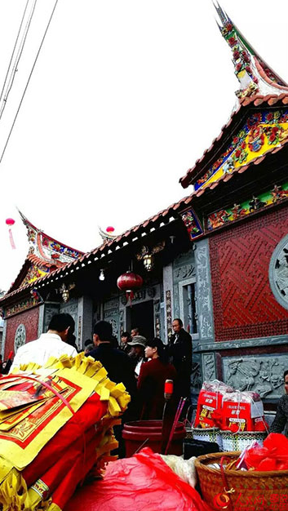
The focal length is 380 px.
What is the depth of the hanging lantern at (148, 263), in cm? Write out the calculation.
Edges: (147, 254), (148, 271)
Physical span ~ 31.6 cm
Apparent span = sqrt((148 - 147)**2 + (271 - 254)**2) = 17 px
Distance from the camera = focal length * physical span / apparent span = 380 * 31.6 / 17 = 706.4 cm
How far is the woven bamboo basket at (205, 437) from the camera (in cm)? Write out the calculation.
Edges: (192, 429), (222, 441)
Physical span ~ 32.4 cm
Apparent span = sqrt((222 - 192)**2 + (441 - 429)**2) = 32 px
Distance from the camera = focal length * physical span / apparent span = 380 * 32.4 / 32 = 384.8 cm
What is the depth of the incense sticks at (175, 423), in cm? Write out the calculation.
Edges: (184, 398), (164, 454)
Physical span ~ 29.4 cm
Apparent span = sqrt((184 - 164)**2 + (454 - 398)**2) = 59 px
Distance from the camera = focal length * physical span / apparent span = 380 * 29.4 / 59 = 189.4 cm
